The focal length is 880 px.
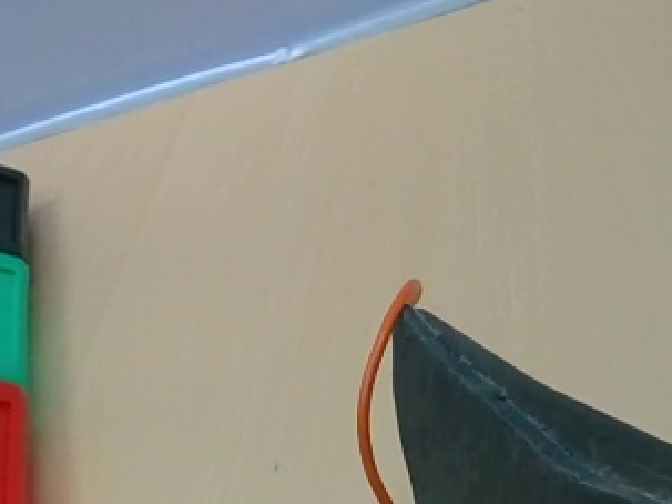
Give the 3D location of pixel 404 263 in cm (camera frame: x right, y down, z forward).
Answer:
(3.3, 0.5, 45.4)

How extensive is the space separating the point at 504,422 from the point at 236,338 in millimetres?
365

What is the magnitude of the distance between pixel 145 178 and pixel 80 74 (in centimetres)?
18.3

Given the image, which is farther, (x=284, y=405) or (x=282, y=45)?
(x=282, y=45)

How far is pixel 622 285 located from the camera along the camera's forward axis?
1.292ft

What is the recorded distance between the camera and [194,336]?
47.0 centimetres

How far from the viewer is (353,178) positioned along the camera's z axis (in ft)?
1.721

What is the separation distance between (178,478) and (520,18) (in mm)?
372

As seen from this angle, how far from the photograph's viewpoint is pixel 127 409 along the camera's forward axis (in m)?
0.446

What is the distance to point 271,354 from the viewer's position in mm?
438

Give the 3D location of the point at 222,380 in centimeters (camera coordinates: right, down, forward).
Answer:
(-5.7, 6.4, 43.7)

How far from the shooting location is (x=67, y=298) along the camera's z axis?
0.543 m

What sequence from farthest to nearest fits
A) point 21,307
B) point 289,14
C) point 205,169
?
point 289,14
point 205,169
point 21,307

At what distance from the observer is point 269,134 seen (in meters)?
0.599

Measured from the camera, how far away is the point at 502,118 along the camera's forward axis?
515 millimetres

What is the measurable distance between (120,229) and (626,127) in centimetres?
31.7

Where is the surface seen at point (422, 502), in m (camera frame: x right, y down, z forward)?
(0.013, 0.038, 0.137)

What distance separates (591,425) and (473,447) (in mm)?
17

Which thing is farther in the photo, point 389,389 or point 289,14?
point 289,14

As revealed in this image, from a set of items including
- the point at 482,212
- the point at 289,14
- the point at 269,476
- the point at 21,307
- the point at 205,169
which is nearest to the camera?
the point at 269,476

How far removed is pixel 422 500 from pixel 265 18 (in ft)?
1.960

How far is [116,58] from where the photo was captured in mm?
728
